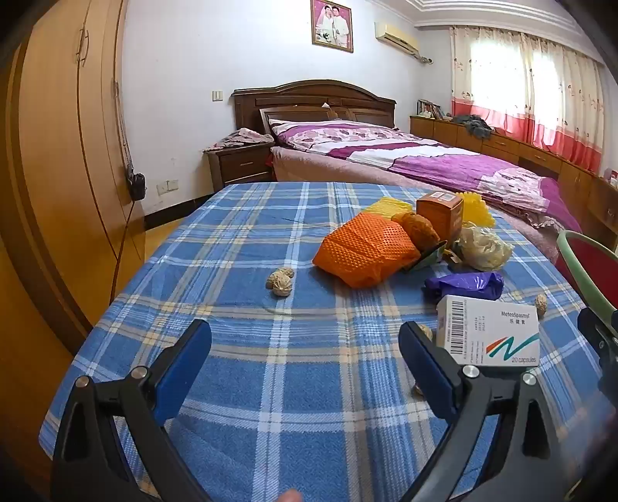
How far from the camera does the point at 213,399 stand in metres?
0.119

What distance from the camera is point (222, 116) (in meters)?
1.629

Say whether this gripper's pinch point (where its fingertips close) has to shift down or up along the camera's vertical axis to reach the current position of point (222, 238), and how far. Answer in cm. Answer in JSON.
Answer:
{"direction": "up", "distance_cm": 5.7}

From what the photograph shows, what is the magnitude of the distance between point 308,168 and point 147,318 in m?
1.340

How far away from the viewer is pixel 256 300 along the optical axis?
0.639 ft

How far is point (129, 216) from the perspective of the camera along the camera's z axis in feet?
3.325

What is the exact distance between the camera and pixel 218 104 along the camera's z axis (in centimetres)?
155.5

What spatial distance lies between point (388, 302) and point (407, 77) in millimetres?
3797

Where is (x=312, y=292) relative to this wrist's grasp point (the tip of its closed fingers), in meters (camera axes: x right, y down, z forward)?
(0.005, -0.003, 0.070)

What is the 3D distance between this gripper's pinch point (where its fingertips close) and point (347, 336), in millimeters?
49

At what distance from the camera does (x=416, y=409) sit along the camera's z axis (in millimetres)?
108

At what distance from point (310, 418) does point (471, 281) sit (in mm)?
167

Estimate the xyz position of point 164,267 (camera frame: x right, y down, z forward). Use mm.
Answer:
(-160, 14, 233)

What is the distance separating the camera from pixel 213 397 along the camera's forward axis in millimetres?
120

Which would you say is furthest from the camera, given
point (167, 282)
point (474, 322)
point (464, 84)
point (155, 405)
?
point (464, 84)

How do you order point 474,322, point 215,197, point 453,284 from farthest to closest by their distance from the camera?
1. point 215,197
2. point 453,284
3. point 474,322

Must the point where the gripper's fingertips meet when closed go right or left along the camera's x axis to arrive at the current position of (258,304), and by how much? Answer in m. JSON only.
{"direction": "left", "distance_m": 0.039}

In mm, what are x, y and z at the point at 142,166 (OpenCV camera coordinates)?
(-1273, -691, 1431)

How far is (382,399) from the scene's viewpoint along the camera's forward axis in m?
0.117

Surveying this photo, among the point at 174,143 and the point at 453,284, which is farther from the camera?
the point at 174,143

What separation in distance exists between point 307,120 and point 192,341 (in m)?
2.274

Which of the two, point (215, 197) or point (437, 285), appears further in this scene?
point (215, 197)

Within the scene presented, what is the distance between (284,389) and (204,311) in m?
0.098

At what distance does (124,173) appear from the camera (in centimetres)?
106.1

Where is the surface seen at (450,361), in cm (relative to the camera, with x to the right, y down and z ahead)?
(5.4, 4.0, 7.1)

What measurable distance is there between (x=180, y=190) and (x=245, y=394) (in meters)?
1.972
